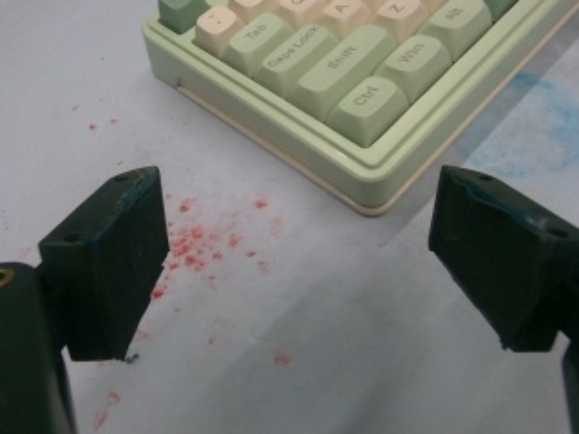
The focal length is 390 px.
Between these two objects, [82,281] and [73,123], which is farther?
[73,123]

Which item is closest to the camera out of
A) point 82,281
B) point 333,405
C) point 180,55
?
point 82,281

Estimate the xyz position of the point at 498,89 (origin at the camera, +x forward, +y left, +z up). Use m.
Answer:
(0.149, -0.078, 0.048)

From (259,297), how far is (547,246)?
8.6 centimetres

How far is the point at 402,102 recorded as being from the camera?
128 mm

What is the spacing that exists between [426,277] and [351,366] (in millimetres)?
36

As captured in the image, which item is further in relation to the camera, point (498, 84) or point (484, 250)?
point (498, 84)

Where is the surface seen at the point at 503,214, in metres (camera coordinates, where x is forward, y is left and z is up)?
(0.081, -0.044, 0.001)

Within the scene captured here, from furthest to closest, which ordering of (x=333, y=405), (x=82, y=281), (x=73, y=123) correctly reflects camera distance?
1. (x=73, y=123)
2. (x=333, y=405)
3. (x=82, y=281)

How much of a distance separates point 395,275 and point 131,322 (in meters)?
0.080

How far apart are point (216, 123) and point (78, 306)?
4.80 inches

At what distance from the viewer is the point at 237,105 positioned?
15.4 centimetres

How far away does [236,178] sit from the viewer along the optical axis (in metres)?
0.160

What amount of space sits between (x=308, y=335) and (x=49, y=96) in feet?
0.670

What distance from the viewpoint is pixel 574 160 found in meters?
0.132

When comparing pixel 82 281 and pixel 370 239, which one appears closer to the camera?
pixel 82 281

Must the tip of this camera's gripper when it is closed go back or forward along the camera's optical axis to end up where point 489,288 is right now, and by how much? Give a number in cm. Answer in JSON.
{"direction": "back", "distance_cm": 2.1}

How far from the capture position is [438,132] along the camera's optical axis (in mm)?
133

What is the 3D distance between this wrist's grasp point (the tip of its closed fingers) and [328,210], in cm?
3.7

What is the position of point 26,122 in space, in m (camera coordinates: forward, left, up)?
(0.214, 0.147, 0.053)

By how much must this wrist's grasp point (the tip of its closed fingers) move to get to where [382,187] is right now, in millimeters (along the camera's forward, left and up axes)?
(18, -28, 5)

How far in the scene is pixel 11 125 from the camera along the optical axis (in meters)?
0.215

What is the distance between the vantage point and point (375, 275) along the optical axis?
0.417 ft

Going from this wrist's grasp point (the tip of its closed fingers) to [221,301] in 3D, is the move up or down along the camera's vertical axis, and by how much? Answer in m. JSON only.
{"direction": "down", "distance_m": 0.033}

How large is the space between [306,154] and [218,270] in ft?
0.171

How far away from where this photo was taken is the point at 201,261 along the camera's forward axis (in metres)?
0.144

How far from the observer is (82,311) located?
2.88 inches
